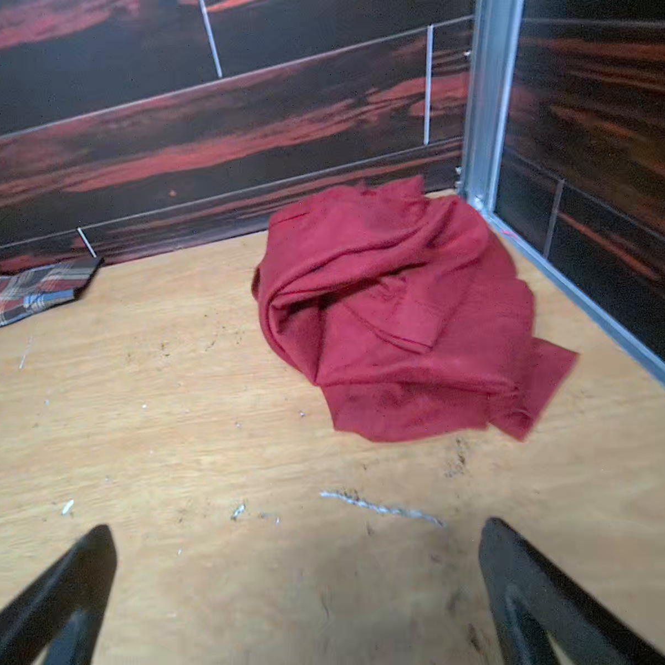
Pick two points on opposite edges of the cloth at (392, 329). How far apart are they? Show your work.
Actual size ≈ 15.2 cm
Endpoints: (313, 382), (508, 253)
Size in the image = √((508 - 313)² + (382 - 253)²) = 234 px
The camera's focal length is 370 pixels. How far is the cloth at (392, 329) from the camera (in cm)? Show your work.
Depth = focal length × actual size / size in the image = 370 × 15.2 / 234 = 24.0 cm
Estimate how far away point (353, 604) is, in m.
0.164
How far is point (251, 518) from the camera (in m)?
0.200
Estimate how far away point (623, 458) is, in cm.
18.8
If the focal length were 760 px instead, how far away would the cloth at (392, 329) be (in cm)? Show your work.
Depth = focal length × actual size / size in the image = 760 × 15.2 / 234 = 49.4 cm
